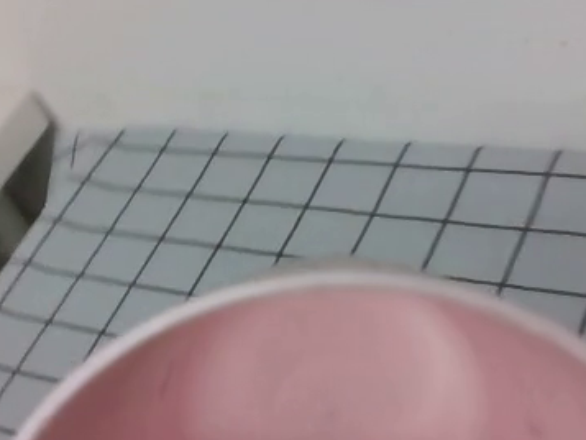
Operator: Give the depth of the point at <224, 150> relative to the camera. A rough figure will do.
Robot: It's 69 cm away.
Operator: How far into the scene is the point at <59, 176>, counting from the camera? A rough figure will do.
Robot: About 73 cm from the camera.
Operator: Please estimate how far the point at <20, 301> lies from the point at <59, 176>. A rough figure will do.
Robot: My estimate is 12 cm.
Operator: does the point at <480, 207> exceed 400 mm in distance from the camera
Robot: Yes.
